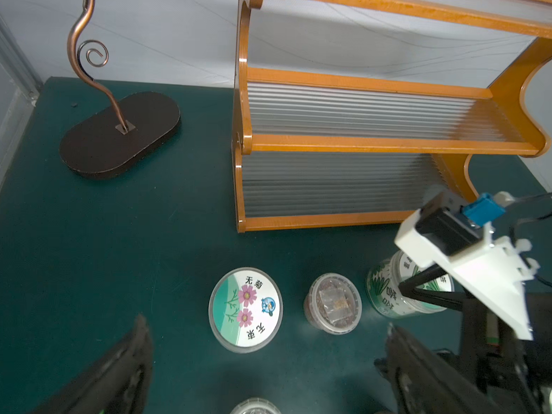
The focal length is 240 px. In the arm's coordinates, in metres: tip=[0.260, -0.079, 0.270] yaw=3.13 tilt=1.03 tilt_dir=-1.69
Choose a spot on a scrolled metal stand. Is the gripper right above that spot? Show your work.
Scrolled metal stand: at (103, 147)
Where the gripper would land: (239, 351)
Offset right in the picture ≈ -0.247 m
Offset up in the picture ≈ 0.286 m
Picture right, in the arm's axes = (cos(yaw), sin(yaw)) = (cos(3.13), sin(3.13)) = (-1.000, 0.012)
Picture up, in the arm's axes = (-sin(yaw), cos(yaw)) = (-0.012, -1.000)
Move = offset right * picture right + offset up * picture up = -0.247 * (-1.000, 0.012) + 0.286 * (-0.012, -1.000) = (0.244, -0.289) m
Goal = tip + move = (0.260, -0.079) + (0.244, -0.289) = (0.504, -0.368) m
Distance to move = sqrt(0.244^2 + (-0.289)^2) = 0.378 m
Lined up (within 0.02 m)? 0.378 >= 0.02, so no
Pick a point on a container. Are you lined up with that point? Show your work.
Container: at (333, 307)
Where the gripper would land: (239, 351)
Offset right in the picture ≈ 0.119 m
Offset up in the picture ≈ 0.047 m
Picture right, in the arm's axes = (cos(yaw), sin(yaw)) = (cos(3.13), sin(3.13)) = (-1.000, 0.012)
Picture up, in the arm's axes = (-sin(yaw), cos(yaw)) = (-0.012, -1.000)
Move = offset right * picture right + offset up * picture up = 0.119 * (-1.000, 0.012) + 0.047 * (-0.012, -1.000) = (-0.120, -0.046) m
Goal = tip + move = (0.260, -0.079) + (-0.120, -0.046) = (0.140, -0.125) m
Distance to move = sqrt((-0.120)^2 + (-0.046)^2) = 0.129 m
Lined up (within 0.02 m)? 0.129 >= 0.02, so no
